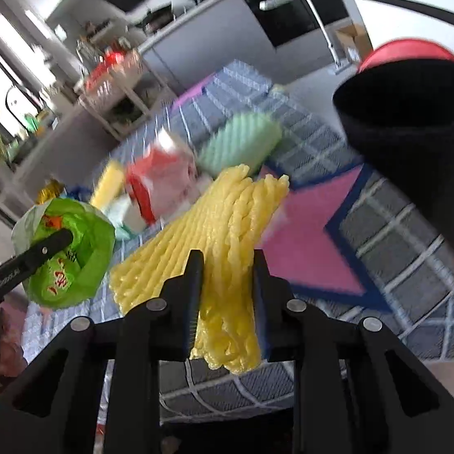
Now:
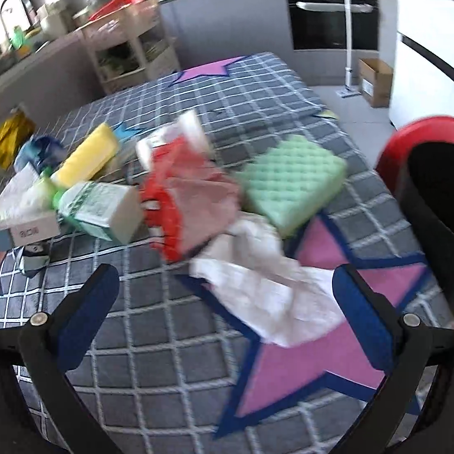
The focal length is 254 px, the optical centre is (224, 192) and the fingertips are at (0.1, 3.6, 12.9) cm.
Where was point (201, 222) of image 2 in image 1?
[166, 193]
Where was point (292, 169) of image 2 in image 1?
[232, 137]
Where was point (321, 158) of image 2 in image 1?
[253, 121]
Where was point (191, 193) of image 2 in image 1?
[159, 178]
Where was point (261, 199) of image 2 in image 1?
[210, 166]
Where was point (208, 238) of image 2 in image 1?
[172, 201]
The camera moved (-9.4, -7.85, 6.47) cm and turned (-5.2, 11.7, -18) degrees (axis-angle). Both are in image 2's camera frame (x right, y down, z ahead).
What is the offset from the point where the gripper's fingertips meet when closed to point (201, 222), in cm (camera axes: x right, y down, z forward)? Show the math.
Match in image 1: (166, 193)
Lens distortion: small
Corrected for the turn = (166, 193) rotated by (5.2, -11.7, 18) degrees = (115, 141)
Parallax in x = 115 - 201 = -86 px
Pixels from centre = 115 - 224 = -109 px
Depth = (focal length * move right - pixels from centre * move ahead) / parallax = (254 * (-9.4) - (-109) * 6.47) / (-86) = (-2387.6 - (-705.23)) / (-86) = -1682.37 / (-86) = 19.6 cm
Right of the camera = (x - centre x) * depth / focal length = (201 - 224) * 19.6 / 254 = -1.8 cm
Down from the camera = (y - centre y) * depth / focal length = (222 - 192) * 19.6 / 254 = 2.3 cm
Offset = (right, down, depth) - fingertips = (-1.8, 2.3, 19.6) - (0.1, 3.6, 12.9) = (-1.9, -1.3, 6.7) cm
Between the fingers? no
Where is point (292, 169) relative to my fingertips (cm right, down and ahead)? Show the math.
Match in image 1: (232, 137)
Lens distortion: small
Corrected for the turn = (232, 137) rotated by (5.2, -11.7, 18) degrees = (201, 109)
Parallax in x = 201 - 292 = -91 px
Pixels from centre = 201 - 224 = -23 px
Depth = (focal length * move right - pixels from centre * move ahead) / parallax = (254 * (-9.4) - (-23) * 6.47) / (-91) = (-2387.6 - (-148.81)) / (-91) = -2238.79 / (-91) = 24.6 cm
Right of the camera: about 6.8 cm
Down from the camera: about -2.3 cm
Offset = (right, down, depth) - fingertips = (6.8, -2.3, 24.6) - (0.1, 3.6, 12.9) = (6.7, -5.9, 11.7) cm
Between the fingers? no
